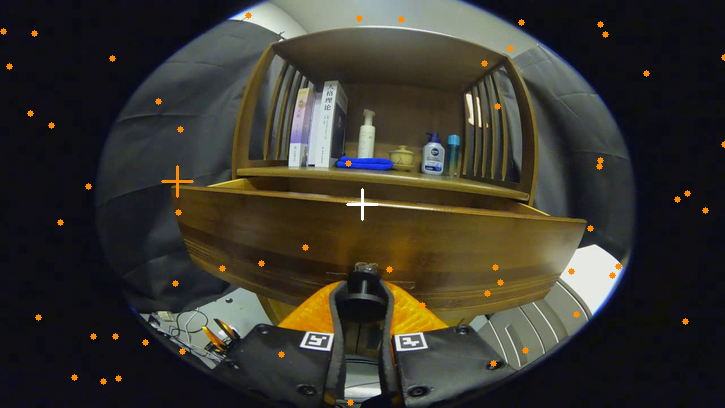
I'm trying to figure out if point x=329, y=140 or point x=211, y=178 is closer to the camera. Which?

Point x=329, y=140.

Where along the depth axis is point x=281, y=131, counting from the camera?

About 39.8 cm.

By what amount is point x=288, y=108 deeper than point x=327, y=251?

About 24.3 cm.

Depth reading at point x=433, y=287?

About 15.8 cm.

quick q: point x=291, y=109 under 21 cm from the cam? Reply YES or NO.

NO.

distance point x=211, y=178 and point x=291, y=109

About 59.7 cm.

